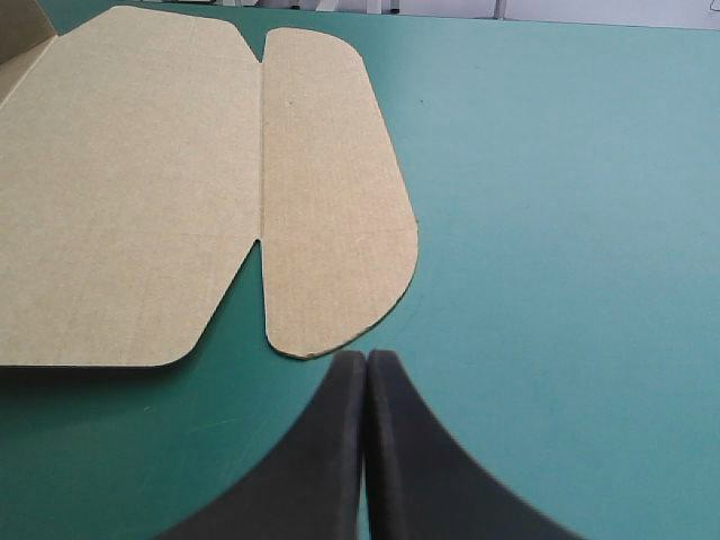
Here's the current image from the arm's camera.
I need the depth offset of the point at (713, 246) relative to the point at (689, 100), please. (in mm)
Approx. -144 mm.
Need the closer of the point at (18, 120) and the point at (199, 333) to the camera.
The point at (199, 333).
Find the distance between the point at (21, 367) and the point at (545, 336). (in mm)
Approx. 251 mm.
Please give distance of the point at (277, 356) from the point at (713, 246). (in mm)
Approx. 265 mm.
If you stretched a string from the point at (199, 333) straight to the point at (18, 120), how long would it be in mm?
Approx. 257 mm.
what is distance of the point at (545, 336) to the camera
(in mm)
Approx. 283 mm.
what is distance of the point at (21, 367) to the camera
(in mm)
Approx. 258 mm.
